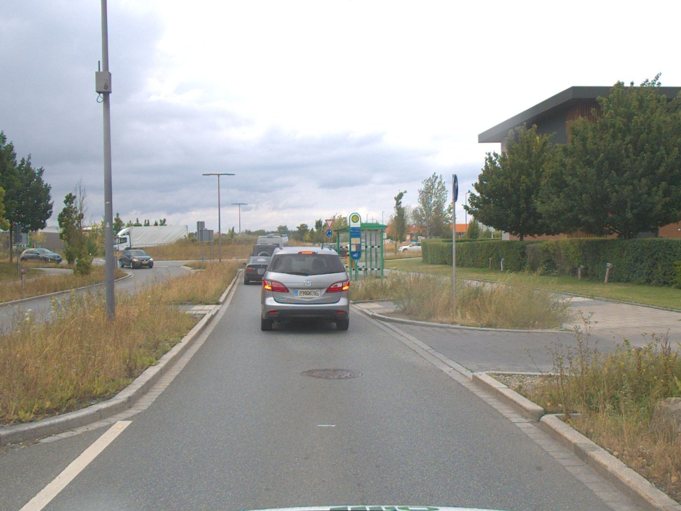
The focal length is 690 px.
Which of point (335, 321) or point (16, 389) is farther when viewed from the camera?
point (335, 321)

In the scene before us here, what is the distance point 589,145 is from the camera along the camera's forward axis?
2163cm

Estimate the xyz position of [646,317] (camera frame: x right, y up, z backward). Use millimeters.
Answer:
(5919, -1154, -13240)

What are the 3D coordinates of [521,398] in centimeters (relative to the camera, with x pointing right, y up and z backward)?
(176, -133, -668)

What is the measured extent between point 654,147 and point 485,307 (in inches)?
417

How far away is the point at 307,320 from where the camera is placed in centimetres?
1323

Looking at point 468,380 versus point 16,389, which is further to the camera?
point 468,380

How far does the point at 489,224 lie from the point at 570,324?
21221 millimetres

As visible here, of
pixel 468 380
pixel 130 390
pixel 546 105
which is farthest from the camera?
pixel 546 105

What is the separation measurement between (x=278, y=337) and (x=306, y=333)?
90 centimetres

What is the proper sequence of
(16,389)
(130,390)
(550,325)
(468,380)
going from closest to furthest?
(16,389) < (130,390) < (468,380) < (550,325)

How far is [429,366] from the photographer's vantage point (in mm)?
9261

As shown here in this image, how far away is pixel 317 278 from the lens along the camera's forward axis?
12688 millimetres

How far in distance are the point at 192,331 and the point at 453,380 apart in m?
5.69

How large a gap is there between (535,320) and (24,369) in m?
9.77

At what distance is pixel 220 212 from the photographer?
54.7 m

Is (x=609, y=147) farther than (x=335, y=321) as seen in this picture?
Yes

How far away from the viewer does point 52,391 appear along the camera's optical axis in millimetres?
6453

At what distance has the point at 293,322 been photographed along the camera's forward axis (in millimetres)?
12964

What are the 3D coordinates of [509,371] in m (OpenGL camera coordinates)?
(2.02, -1.32, -8.17)

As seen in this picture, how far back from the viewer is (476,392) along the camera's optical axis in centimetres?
746

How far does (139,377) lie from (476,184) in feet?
89.4

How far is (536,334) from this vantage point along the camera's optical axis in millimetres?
12055
